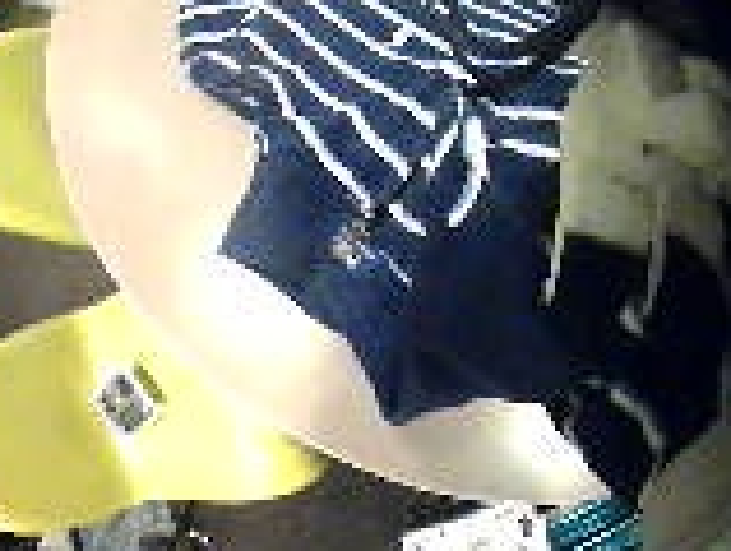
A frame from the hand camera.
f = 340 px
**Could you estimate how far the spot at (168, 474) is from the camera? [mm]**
583 mm

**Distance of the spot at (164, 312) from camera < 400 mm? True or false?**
true

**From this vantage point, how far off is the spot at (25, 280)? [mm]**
1146 mm

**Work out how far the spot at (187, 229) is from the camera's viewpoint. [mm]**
262 mm

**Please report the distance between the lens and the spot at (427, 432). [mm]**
245 mm

